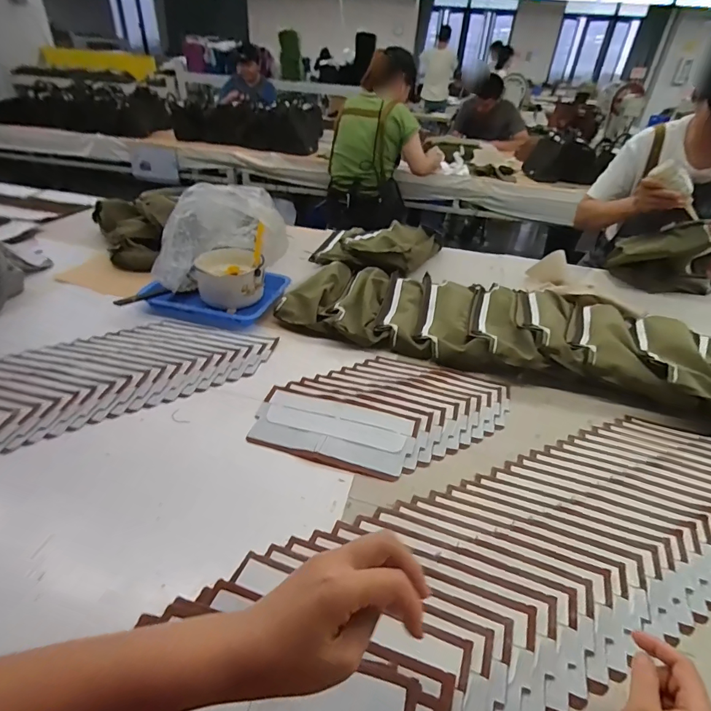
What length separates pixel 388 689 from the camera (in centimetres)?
36.3

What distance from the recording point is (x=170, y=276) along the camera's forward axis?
0.848 meters

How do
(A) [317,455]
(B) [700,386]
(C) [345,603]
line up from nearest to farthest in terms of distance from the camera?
(C) [345,603]
(A) [317,455]
(B) [700,386]

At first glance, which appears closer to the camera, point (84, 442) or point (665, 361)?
point (84, 442)

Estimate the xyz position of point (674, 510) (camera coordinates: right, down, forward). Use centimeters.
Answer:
(41.8, 20.3, 54.8)

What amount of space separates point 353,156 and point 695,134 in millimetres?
1355

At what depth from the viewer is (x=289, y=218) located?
103.83 inches

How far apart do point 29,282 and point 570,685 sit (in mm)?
1223

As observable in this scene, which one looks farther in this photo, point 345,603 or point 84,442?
point 84,442

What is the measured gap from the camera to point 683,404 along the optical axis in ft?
2.243

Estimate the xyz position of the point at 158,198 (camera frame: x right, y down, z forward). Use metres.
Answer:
(-0.488, -0.389, 1.036)

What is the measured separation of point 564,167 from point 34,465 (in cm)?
265.5

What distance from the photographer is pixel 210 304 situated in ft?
3.040

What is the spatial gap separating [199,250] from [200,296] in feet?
0.346

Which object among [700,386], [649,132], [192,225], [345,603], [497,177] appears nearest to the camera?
[345,603]

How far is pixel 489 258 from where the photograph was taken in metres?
1.237

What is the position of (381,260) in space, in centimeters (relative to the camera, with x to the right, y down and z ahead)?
(6.8, -25.0, 109.2)

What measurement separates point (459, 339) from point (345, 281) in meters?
0.349

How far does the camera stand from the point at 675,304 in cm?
108.9

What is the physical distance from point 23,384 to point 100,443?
0.223 m

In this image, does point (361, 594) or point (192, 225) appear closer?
point (361, 594)

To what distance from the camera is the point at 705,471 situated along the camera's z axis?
60.7 cm

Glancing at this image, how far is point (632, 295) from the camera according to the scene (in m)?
1.073
